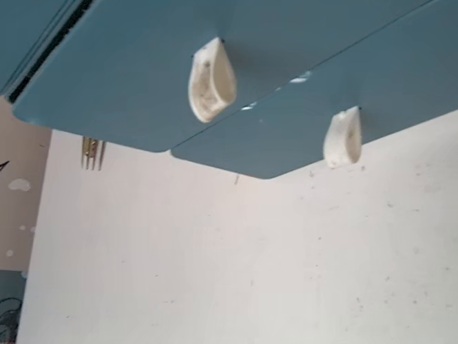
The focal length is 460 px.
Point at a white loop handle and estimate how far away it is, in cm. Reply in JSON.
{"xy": [211, 78], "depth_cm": 14.2}
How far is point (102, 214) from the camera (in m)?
0.47
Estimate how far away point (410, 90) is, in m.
0.19
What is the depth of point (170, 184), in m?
0.38
